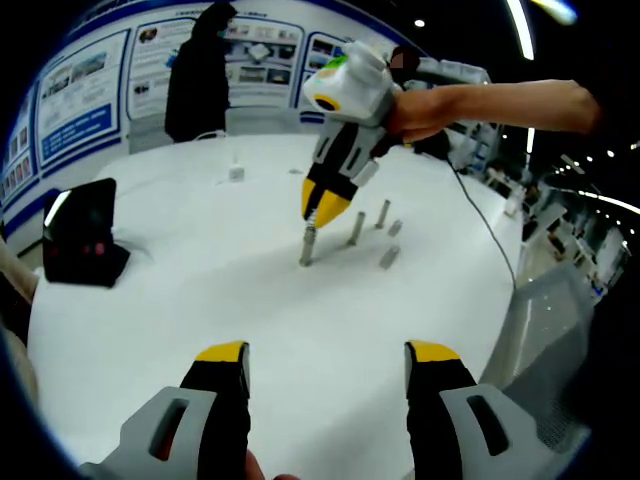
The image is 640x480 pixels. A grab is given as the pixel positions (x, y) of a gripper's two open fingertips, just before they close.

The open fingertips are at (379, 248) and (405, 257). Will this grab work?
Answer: Yes

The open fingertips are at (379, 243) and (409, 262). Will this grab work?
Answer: Yes

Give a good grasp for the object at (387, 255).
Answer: [[380, 245], [405, 262]]

